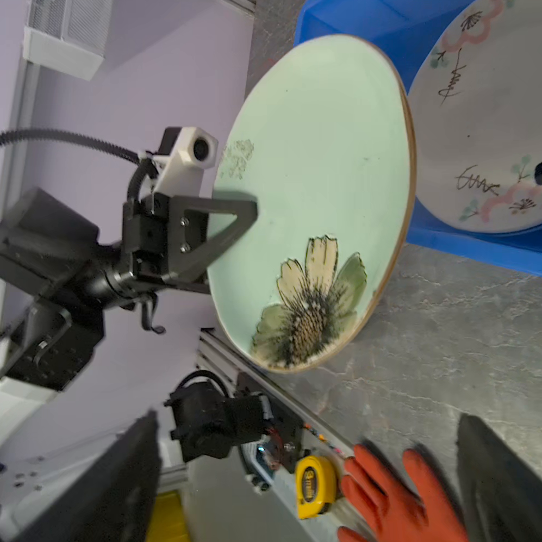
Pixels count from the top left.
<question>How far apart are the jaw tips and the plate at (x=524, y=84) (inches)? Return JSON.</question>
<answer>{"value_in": 11.9}</answer>
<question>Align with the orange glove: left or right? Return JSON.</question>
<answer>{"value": "right"}</answer>
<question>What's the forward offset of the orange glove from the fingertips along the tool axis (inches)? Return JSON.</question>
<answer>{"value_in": 4.6}</answer>
